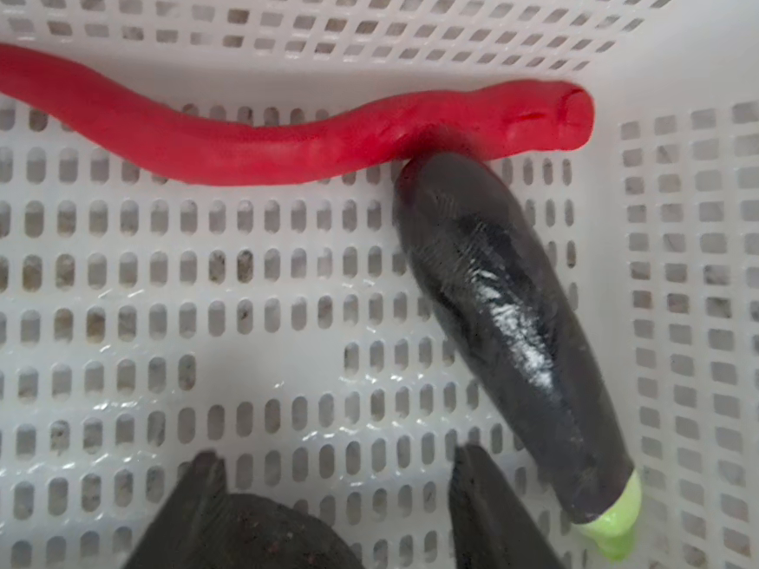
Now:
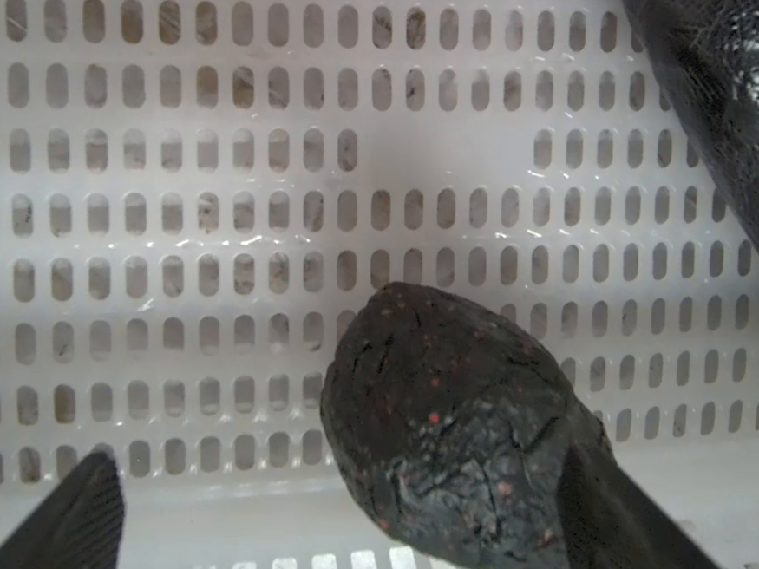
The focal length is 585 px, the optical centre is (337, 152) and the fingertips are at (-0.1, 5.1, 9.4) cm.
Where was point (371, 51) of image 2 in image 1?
[208, 287]
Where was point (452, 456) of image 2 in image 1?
out of view
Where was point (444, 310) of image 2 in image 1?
[249, 526]
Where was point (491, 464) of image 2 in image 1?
out of view
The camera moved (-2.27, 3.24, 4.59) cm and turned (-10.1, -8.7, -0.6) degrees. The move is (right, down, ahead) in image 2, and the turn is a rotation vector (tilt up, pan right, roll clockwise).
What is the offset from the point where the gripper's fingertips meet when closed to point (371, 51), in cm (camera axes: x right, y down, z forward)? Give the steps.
Match in image 1: (208, 287)
Lens distortion: small, but non-square pixels can throw off triangulation
Estimated depth ≈ 16.1 cm
Right of the camera ≈ 0.9 cm
Down from the camera ≈ -2.6 cm
From the fingertips = (right, down, depth) - fingertips = (0.9, -2.6, 16.1) - (-0.1, 5.1, 9.4) = (1.0, -7.7, 6.7) cm
Would closing now pinch that exact spot? no
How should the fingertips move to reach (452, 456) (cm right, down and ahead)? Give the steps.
Match in image 1: out of view, so can't triangulate
Estimated depth ≈ 11.0 cm
Right of the camera ≈ 2.2 cm
Down from the camera ≈ 5.3 cm
From the fingertips = (right, down, depth) - fingertips = (2.2, 5.3, 11.0) - (-0.1, 5.1, 9.4) = (2.3, 0.2, 1.6) cm
Would closing now pinch that exact spot? maybe
